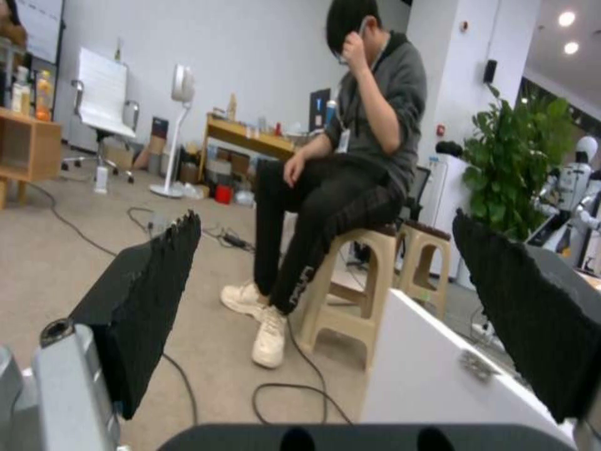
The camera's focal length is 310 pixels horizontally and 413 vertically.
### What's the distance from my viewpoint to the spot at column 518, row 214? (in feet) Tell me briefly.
It's about 10.7 ft away.

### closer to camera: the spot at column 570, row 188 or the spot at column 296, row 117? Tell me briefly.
The spot at column 570, row 188, it seems.

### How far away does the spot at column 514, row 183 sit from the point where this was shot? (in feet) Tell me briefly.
It's roughly 10.8 ft from the lens.

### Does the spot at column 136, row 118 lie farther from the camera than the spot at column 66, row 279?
Yes.

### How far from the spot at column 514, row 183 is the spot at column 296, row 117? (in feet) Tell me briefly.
The distance is about 10.4 ft.

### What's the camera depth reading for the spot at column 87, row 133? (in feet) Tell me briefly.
About 14.0 ft.

